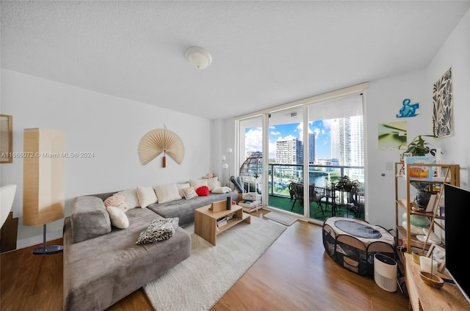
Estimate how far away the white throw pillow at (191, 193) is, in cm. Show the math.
Edges: (183, 196), (196, 192)
Actual size ≈ 28.8 cm
Apparent size = √((196 − 183)² + (196 − 192)²) = 14 px
Focal length ≈ 150 px
Depth = focal length × actual size / apparent size = 150 × 28.8 / 14 = 308.6 cm
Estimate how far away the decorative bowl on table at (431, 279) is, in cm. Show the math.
Edges: (419, 275), (444, 282)
Actual size ≈ 16.7 cm
Apparent size = √((444 − 419)² + (282 − 275)²) = 26 px
Depth = focal length × actual size / apparent size = 150 × 16.7 / 26 = 96.3 cm
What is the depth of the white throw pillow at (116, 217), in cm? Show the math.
Edges: (114, 206), (122, 229)
Actual size ≈ 31.0 cm
Apparent size = √((122 − 114)² + (229 − 206)²) = 24 px
Depth = focal length × actual size / apparent size = 150 × 31.0 / 24 = 193.8 cm
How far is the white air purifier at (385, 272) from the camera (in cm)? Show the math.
Edges: (385, 255), (386, 291)
Actual size ≈ 35.4 cm
Apparent size = √((386 − 385)² + (291 − 255)²) = 36 px
Depth = focal length × actual size / apparent size = 150 × 35.4 / 36 = 147.5 cm
